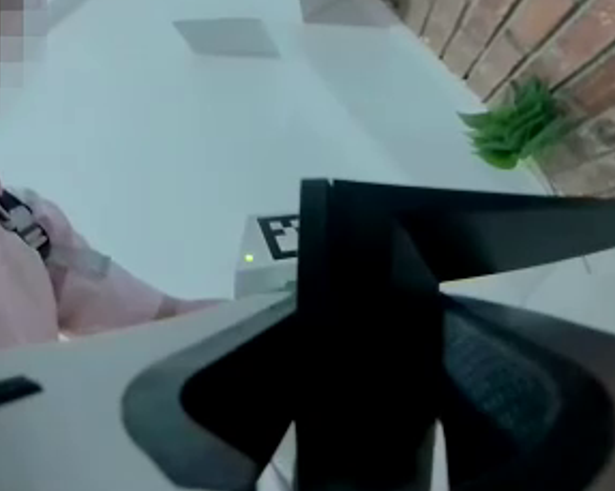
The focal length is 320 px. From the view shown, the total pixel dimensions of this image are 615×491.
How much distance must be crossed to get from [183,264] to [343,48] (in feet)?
1.86

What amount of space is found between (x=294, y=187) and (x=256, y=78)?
28.4cm

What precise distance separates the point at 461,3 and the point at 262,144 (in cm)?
50.1

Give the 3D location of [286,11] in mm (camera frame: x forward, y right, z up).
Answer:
(526, -59, 449)

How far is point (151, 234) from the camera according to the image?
0.74 metres

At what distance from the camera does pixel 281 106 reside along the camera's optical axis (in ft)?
2.26

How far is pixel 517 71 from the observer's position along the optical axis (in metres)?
0.35

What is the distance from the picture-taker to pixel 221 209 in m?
0.71

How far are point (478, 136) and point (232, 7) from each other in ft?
1.83

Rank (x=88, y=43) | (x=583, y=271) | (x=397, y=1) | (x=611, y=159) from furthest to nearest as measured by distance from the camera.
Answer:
(x=88, y=43) > (x=397, y=1) > (x=583, y=271) > (x=611, y=159)

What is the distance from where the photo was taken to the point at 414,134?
50.8 centimetres

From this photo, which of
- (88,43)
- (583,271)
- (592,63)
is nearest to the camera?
(592,63)

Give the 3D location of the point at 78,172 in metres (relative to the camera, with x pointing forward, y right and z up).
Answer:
(0.770, -0.602, 0.149)

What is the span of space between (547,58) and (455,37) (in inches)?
6.82

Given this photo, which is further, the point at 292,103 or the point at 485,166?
the point at 292,103

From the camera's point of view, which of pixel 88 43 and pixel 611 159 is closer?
pixel 611 159

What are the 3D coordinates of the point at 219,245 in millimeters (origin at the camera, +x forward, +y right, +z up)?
(717, -188, -4)

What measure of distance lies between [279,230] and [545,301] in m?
0.45

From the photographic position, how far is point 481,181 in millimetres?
493

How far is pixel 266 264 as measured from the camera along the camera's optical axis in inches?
8.52

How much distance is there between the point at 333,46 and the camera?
1.720 ft

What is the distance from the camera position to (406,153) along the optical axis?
0.51 metres

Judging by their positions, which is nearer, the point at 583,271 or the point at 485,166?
the point at 583,271
